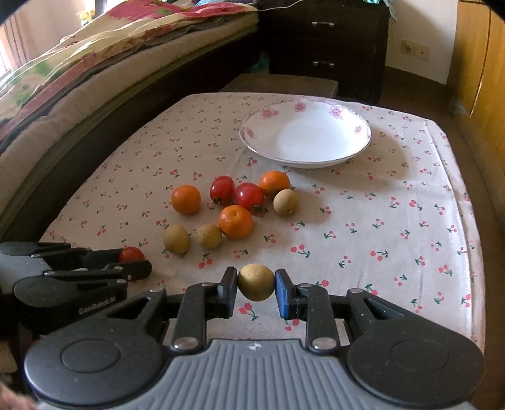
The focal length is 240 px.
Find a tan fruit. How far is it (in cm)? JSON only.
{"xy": [256, 279], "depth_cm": 12.7}
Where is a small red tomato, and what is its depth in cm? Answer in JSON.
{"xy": [223, 185], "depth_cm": 26.3}
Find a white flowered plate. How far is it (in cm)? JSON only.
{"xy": [304, 131], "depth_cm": 34.3}
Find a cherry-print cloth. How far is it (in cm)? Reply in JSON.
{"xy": [384, 222], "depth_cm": 23.1}
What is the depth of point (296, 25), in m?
0.760
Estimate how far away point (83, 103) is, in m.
0.309
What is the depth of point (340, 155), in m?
0.295
